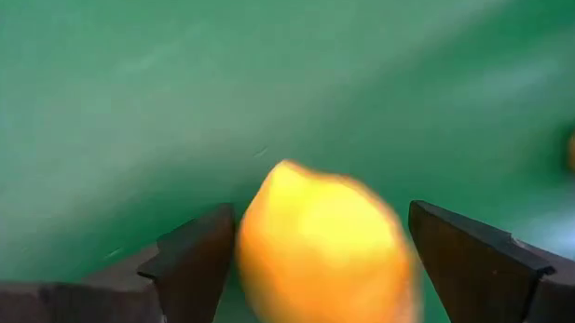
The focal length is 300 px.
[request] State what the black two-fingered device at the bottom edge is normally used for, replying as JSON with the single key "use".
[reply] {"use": "gripping and holding objects"}
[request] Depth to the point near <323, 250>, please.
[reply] I'd say 0.091 meters.
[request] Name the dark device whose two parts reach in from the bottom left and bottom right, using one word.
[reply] Gripper
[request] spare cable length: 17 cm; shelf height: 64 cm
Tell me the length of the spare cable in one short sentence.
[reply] The spare cable is 17 cm long.
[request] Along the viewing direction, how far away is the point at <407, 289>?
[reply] That's 0.099 meters.
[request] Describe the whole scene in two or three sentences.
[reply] A blurry, rounded yellow-orange object with a small pointed tip sits between two dark gripper fingers at the bottom of the view. Behind it is a smooth green surface with soft, pale reflections. A small part of another orange-brown object shows at the right edge.
